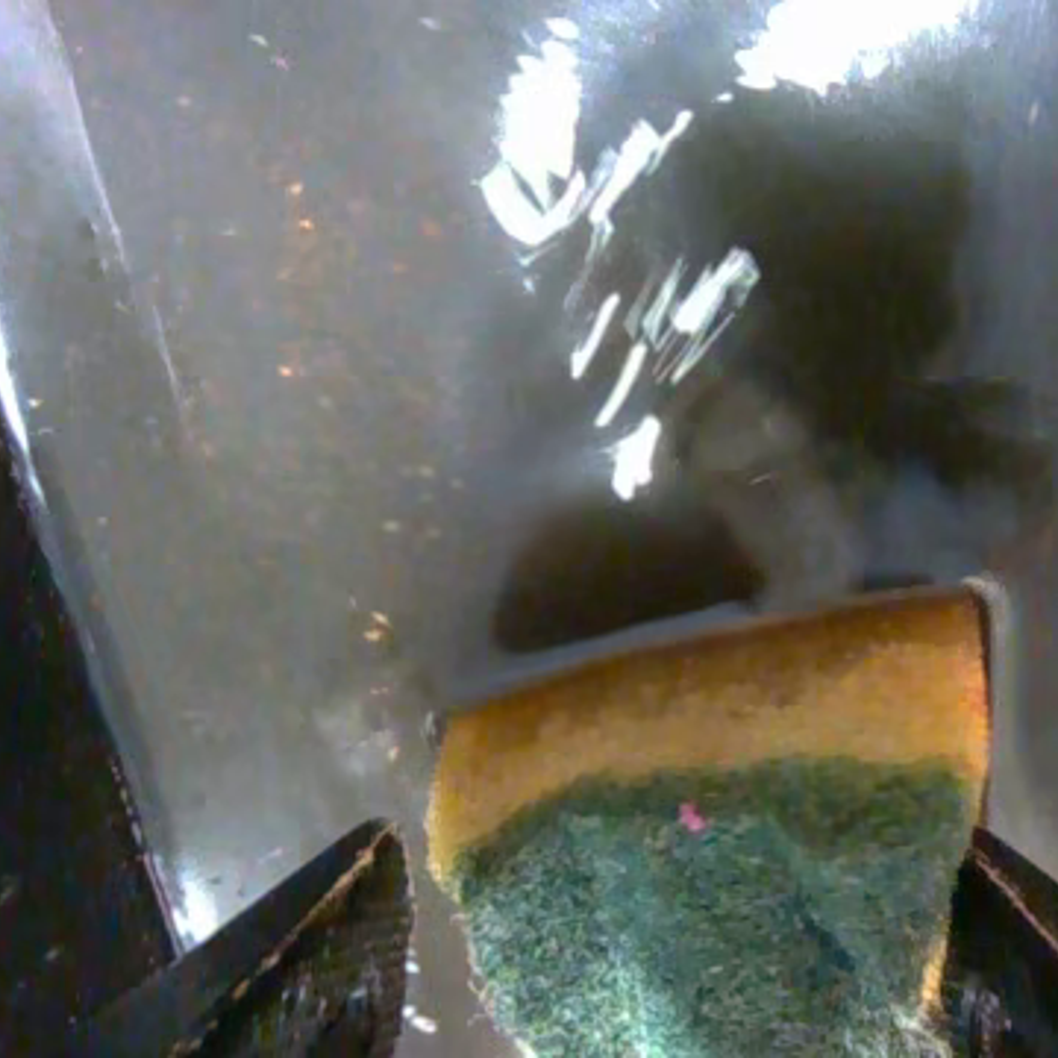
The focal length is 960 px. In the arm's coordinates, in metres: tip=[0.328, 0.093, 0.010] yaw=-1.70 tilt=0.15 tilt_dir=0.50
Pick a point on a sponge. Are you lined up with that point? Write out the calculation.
Sponge: at (706, 803)
Spot straight below the gripper: (665, 875)
Gap right in the picture ≈ 0.004 m
Gap up in the picture ≈ 0.016 m
Picture right, in the arm's axes = (cos(yaw), sin(yaw)) = (cos(-1.70), sin(-1.70)) = (-0.129, -0.992)
Picture up, in the arm's axes = (-sin(yaw), cos(yaw)) = (0.992, -0.129)
Move = gap right × picture right + gap up × picture up = 0.004 × (-0.129, -0.992) + 0.016 × (0.992, -0.129) = (0.015, -0.006) m
Target = tip + move = (0.328, 0.093) + (0.015, -0.006) = (0.343, 0.087) m
Distance to move = √(0.015² + (-0.006)²) = 0.016 m
Lined up (within 0.02 m)? 0.016 < 0.02, so yes
